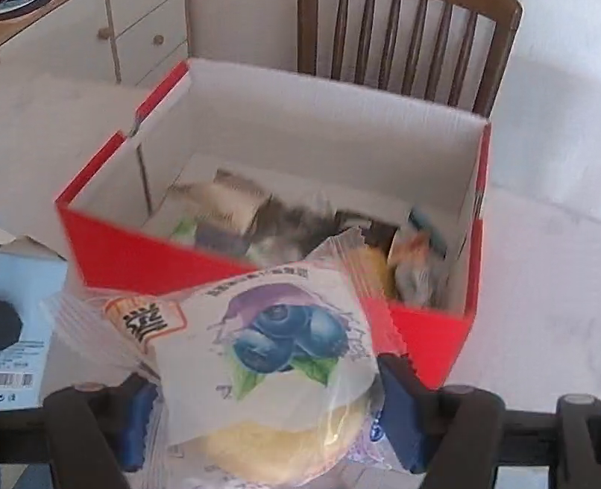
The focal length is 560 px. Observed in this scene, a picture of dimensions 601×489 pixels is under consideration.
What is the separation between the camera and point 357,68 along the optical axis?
1.176 m

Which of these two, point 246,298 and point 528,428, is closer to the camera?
point 528,428

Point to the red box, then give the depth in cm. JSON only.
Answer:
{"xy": [431, 329], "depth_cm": 31.2}

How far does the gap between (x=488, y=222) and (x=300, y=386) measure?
1.433 feet

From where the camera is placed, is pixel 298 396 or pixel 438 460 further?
pixel 298 396

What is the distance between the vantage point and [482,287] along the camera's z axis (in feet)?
1.502

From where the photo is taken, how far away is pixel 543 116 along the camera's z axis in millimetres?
1136

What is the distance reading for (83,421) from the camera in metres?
0.080

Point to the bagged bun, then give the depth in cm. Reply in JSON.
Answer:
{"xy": [267, 366], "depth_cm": 11.7}

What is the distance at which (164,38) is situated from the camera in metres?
1.152

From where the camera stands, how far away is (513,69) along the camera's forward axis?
1085 millimetres

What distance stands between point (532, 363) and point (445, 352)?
0.128 meters

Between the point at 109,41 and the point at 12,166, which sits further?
the point at 109,41

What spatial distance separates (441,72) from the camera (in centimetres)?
111.0

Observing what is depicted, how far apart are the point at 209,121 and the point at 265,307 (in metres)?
0.424

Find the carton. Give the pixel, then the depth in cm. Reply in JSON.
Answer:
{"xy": [13, 299], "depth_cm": 18.2}

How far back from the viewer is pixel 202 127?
1.740ft

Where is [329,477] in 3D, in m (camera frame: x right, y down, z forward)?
(0.020, 0.153, 0.343)

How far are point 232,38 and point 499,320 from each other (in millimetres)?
1047

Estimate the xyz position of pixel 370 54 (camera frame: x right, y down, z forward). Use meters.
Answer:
(0.154, -0.408, 1.145)
